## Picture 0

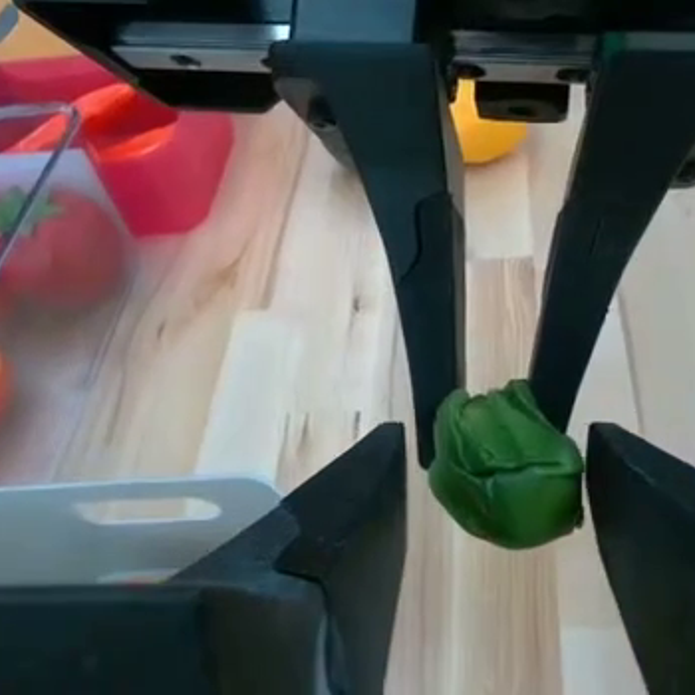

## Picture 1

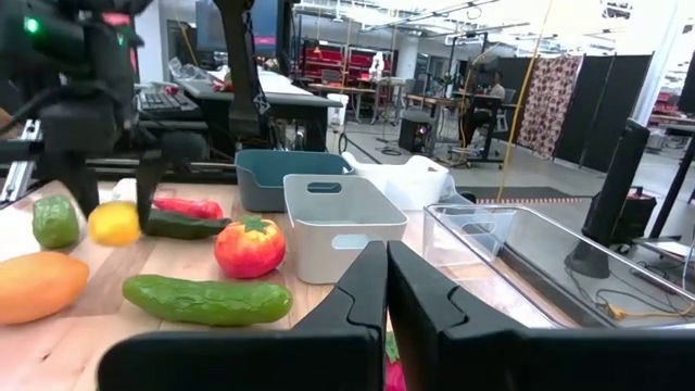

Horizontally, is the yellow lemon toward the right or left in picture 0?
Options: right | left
right

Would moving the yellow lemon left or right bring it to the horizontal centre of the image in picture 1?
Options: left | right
right

